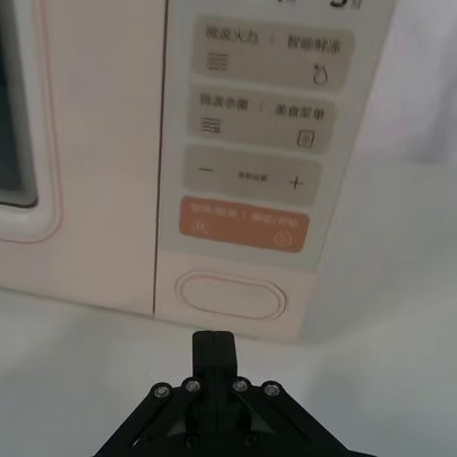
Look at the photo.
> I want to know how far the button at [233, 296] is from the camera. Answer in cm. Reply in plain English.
The depth of the button at [233, 296] is 23.1cm.
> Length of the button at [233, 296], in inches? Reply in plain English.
The real-world length of the button at [233, 296] comes to approximately 2.3in.
